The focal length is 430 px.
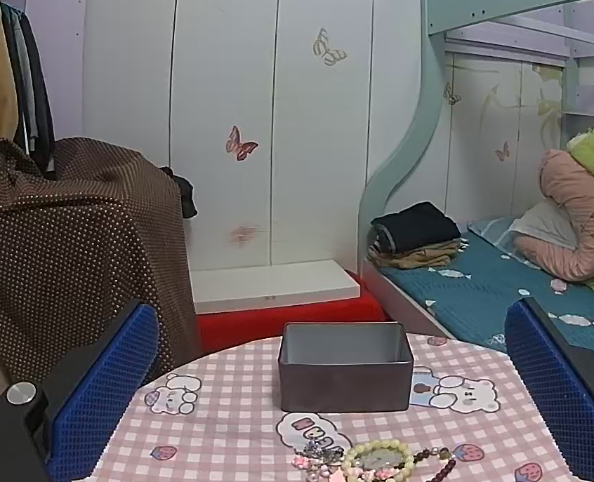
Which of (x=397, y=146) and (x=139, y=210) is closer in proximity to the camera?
(x=139, y=210)

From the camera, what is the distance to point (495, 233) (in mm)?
1858

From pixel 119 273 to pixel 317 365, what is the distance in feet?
1.95

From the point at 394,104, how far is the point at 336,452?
160.3cm

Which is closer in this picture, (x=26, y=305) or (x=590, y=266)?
(x=26, y=305)

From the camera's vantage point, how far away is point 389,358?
21.13 inches

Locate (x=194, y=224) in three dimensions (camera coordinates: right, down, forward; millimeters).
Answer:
(-410, -61, 1703)

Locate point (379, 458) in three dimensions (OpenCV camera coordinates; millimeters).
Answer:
(75, 214, 382)

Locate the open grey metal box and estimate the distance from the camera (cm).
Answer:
(344, 364), 44.4 cm

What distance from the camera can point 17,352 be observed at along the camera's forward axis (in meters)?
0.92

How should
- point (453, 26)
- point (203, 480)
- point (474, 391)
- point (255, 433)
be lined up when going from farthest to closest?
1. point (453, 26)
2. point (474, 391)
3. point (255, 433)
4. point (203, 480)

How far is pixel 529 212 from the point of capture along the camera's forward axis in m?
1.63

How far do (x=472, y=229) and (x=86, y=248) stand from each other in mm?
1708

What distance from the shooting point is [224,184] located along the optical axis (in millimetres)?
1689

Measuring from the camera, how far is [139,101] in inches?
59.77

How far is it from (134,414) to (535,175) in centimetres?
215.8

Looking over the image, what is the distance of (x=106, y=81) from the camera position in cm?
146.4

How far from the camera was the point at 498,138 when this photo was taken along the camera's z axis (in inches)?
74.41
